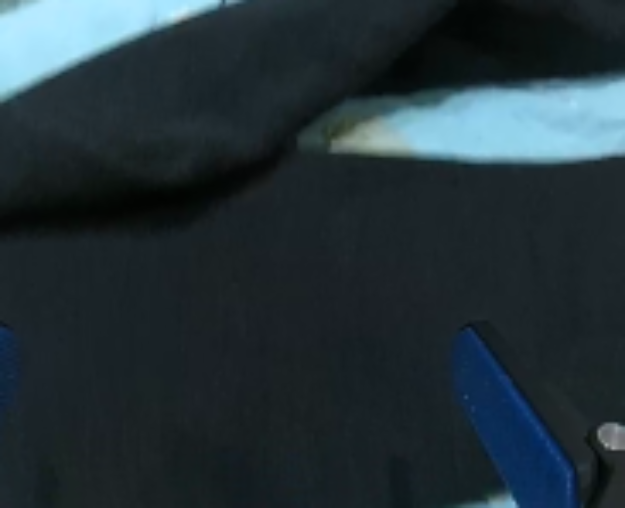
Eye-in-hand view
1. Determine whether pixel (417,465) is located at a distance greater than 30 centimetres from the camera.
No
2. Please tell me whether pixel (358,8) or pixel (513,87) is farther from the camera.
Pixel (513,87)
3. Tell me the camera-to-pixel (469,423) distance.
15.2 centimetres
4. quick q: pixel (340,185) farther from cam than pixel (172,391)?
Yes
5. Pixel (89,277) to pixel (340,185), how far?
9.6 centimetres
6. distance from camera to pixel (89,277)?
16.9 centimetres
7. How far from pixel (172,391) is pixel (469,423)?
9.1 centimetres
